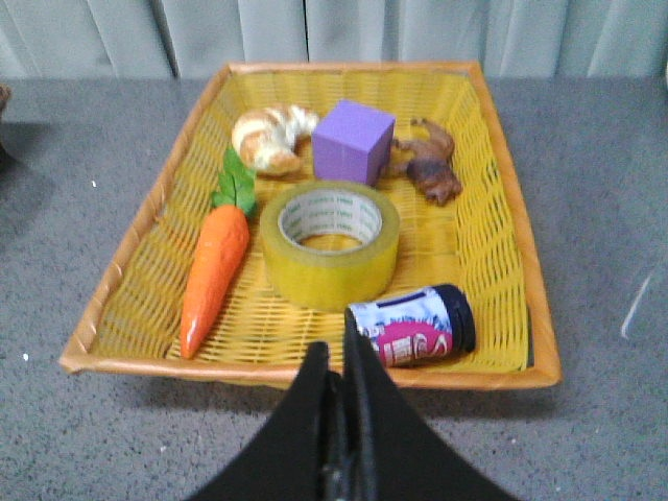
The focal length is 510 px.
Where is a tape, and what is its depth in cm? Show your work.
Pixel: (326, 281)
Edge pixels: (262, 242), (396, 249)
Apparent size = √((396 − 262)² + (249 − 242)²) = 134 px
True size ≈ 10.1 cm
Distance = focal length × true size / apparent size = 510 × 10.1 / 134 = 38.4 cm
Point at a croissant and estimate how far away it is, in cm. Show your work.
Pixel: (265, 135)
Edge pixels: (236, 123), (295, 145)
Apparent size = √((295 − 236)² + (145 − 123)²) = 63 px
True size ≈ 6.1 cm
Distance = focal length × true size / apparent size = 510 × 6.1 / 63 = 49.4 cm
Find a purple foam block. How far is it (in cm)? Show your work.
Pixel: (351, 140)
Edge pixels: (312, 136), (389, 147)
Apparent size = √((389 − 312)² + (147 − 136)²) = 78 px
True size ≈ 7.5 cm
Distance = focal length × true size / apparent size = 510 × 7.5 / 78 = 49.0 cm
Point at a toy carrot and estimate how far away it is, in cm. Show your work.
Pixel: (223, 239)
Edge pixels: (196, 249), (240, 263)
Apparent size = √((240 − 196)² + (263 − 249)²) = 46 px
True size ≈ 3.7 cm
Distance = focal length × true size / apparent size = 510 × 3.7 / 46 = 41.0 cm
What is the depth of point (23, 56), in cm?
73.7
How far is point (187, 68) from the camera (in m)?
0.732
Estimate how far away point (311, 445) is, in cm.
7.4
